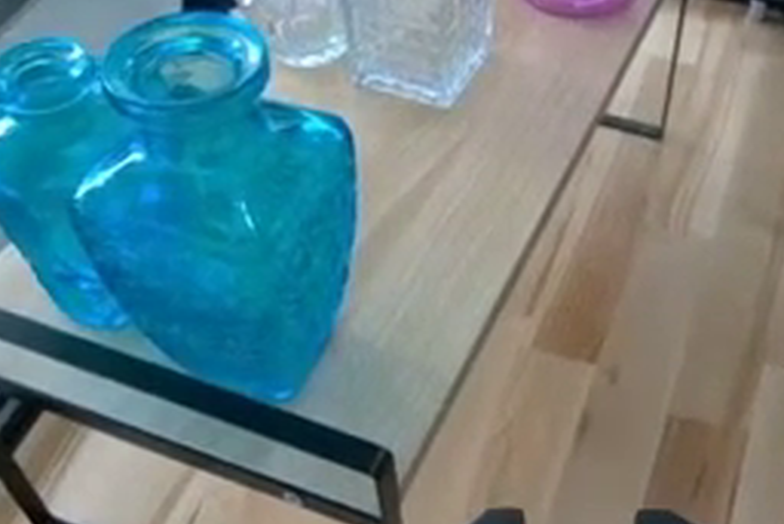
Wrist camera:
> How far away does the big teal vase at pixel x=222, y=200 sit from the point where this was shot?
11.0in
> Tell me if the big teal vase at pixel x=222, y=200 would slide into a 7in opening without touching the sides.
yes
